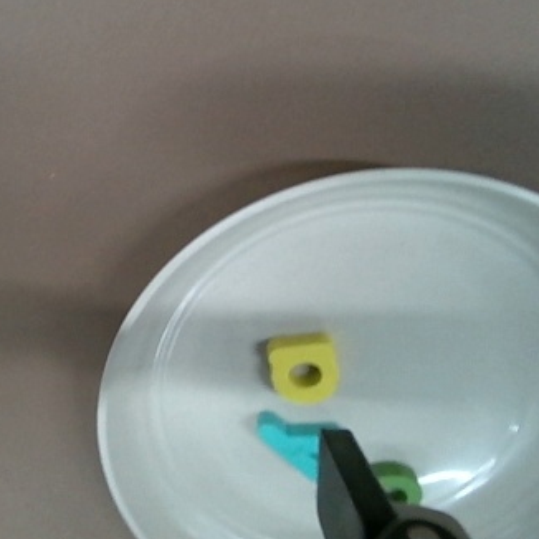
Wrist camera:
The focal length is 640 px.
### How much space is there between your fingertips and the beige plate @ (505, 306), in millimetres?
Around 142mm, I'd say.

